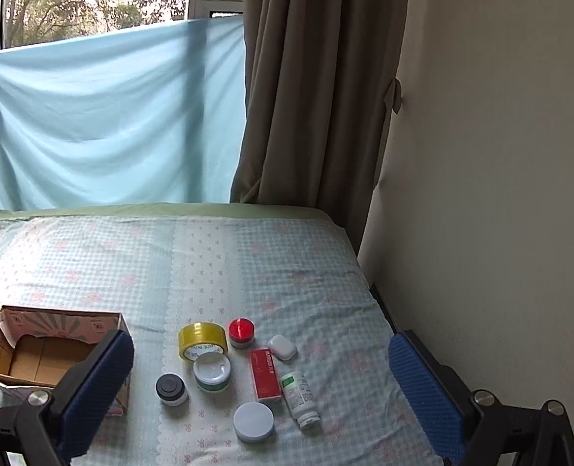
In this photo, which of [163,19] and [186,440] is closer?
[186,440]

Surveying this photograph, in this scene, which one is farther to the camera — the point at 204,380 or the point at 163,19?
the point at 163,19

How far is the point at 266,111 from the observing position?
85.2cm

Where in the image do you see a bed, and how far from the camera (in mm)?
(259,265), 799 mm

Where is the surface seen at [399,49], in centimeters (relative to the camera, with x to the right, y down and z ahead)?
(36.1, -57.1, 76.9)

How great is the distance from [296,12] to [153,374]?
94.4 cm

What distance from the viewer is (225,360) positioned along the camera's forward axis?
1.691 feet

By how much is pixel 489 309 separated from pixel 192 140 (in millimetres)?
1099

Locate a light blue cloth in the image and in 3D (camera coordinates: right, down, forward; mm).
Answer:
[101, 117], at (-691, -451, 932)

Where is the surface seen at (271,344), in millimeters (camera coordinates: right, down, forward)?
(-30, 230, 598)

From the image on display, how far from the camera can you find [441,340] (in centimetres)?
69.4

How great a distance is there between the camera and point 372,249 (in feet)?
3.52

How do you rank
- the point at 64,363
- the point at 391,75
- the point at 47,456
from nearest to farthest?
the point at 47,456 → the point at 64,363 → the point at 391,75

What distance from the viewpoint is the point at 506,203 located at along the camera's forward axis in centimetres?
51.4

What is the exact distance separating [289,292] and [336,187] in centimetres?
49.8

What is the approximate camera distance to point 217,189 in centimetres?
122.2

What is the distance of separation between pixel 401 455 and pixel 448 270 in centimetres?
46.3

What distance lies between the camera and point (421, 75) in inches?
29.15

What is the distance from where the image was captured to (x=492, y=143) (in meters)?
0.54
